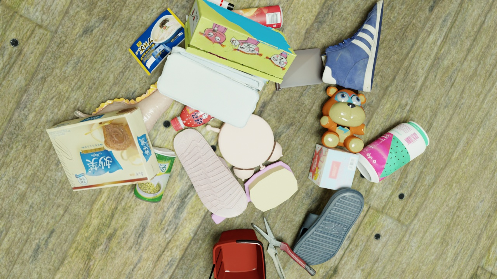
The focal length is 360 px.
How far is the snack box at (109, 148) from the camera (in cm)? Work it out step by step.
Edges: (59, 161), (151, 143)
Real size ≈ 20.1 cm
Size in the image = sqrt((151 - 59)^2 + (161 - 143)^2) = 94 px
Distance from the camera = focal length * real size / size in the image = 360 * 20.1 / 94 = 77.0 cm
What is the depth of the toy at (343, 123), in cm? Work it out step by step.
Edges: (349, 89), (349, 152)
Real size ≈ 14.9 cm
Size in the image = 152 - 89 = 63 px
Distance from the camera = focal length * real size / size in the image = 360 * 14.9 / 63 = 85.1 cm
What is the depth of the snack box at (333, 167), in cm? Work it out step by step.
Edges: (311, 163), (354, 174)
Real size ≈ 10.9 cm
Size in the image = sqrt((354 - 311)^2 + (174 - 163)^2) = 44 px
Distance from the camera = focal length * real size / size in the image = 360 * 10.9 / 44 = 89.2 cm
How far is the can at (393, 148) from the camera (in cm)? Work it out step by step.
Edges: (360, 172), (423, 130)
Real size ≈ 18.8 cm
Size in the image = sqrt((423 - 360)^2 + (172 - 130)^2) = 76 px
Distance from the camera = focal length * real size / size in the image = 360 * 18.8 / 76 = 89.1 cm
